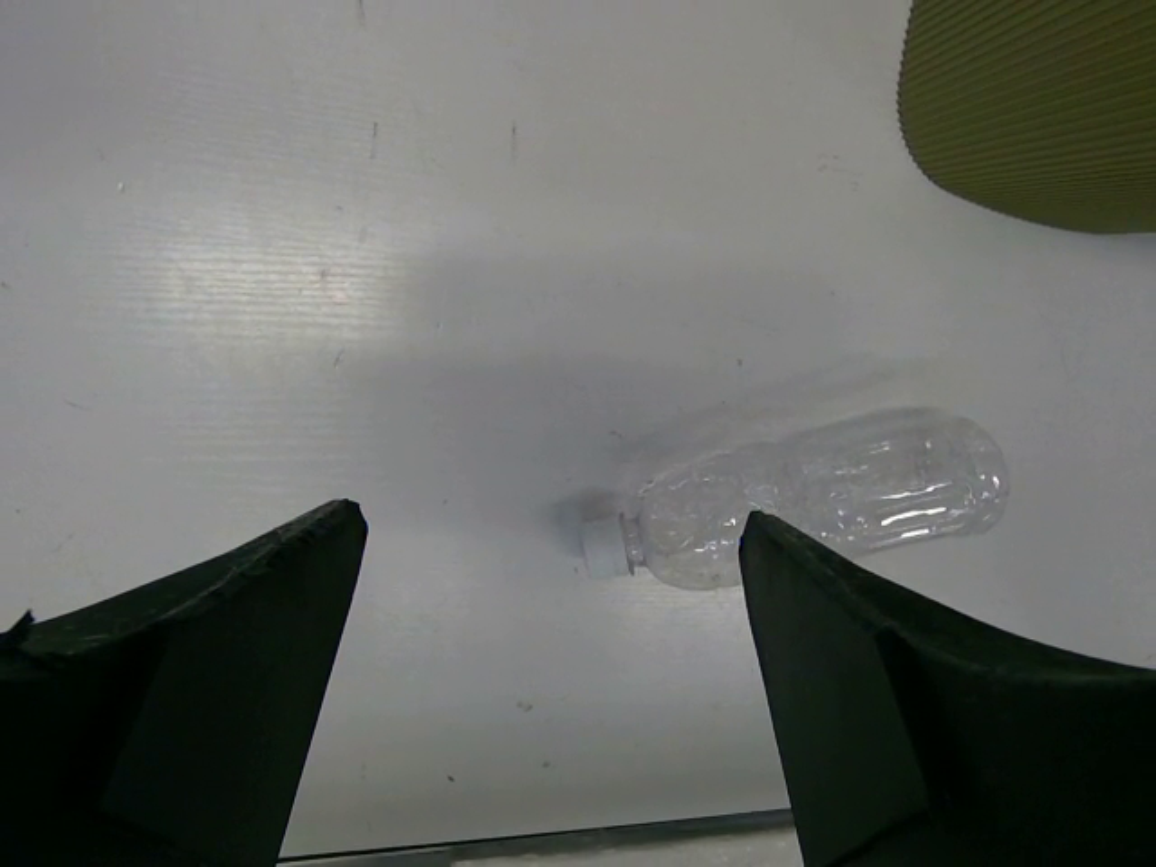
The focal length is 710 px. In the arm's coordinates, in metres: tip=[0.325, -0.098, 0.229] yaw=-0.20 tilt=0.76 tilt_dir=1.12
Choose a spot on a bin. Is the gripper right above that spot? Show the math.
Bin: at (1039, 109)
Where the gripper would land: (468, 411)
Error right in the picture: about 0.227 m
Error up in the picture: about 0.133 m
Picture right, in the arm's axes = (cos(yaw), sin(yaw)) = (cos(-0.20), sin(-0.20)) = (0.980, -0.199)
Picture up, in the arm's axes = (-sin(yaw), cos(yaw)) = (0.199, 0.980)
Move = error right * picture right + error up * picture up = 0.227 * (0.980, -0.199) + 0.133 * (0.199, 0.980) = (0.249, 0.085) m
New position = tip + move = (0.325, -0.098) + (0.249, 0.085) = (0.574, -0.013) m
Distance to move = sqrt(0.249^2 + 0.085^2) = 0.263 m
Lined up (within 0.02 m)? 0.263 >= 0.02, so no
